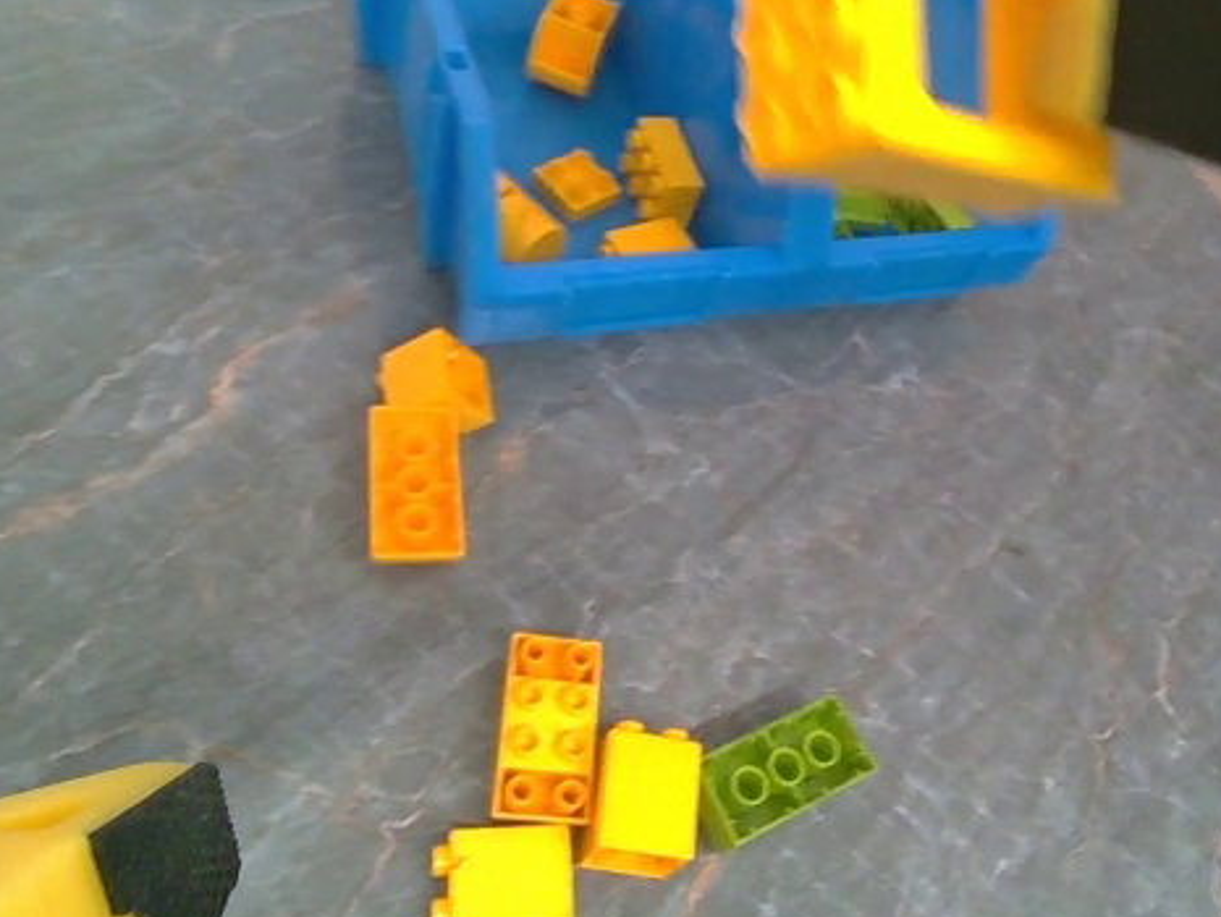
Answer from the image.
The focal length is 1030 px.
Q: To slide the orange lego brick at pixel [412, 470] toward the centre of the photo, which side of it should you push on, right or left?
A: Left.
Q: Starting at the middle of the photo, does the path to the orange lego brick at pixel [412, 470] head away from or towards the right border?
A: Away from.
